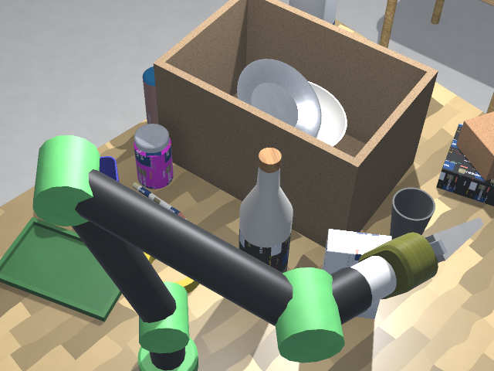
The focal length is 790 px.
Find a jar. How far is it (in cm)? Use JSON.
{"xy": [153, 156], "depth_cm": 132.0}
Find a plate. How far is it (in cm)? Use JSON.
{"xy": [281, 94], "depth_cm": 137.6}
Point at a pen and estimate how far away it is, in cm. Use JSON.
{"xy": [156, 199], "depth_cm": 136.2}
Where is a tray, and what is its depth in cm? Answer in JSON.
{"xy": [59, 270], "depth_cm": 127.1}
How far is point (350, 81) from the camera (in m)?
1.39
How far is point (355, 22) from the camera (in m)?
2.72
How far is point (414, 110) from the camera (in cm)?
127.0
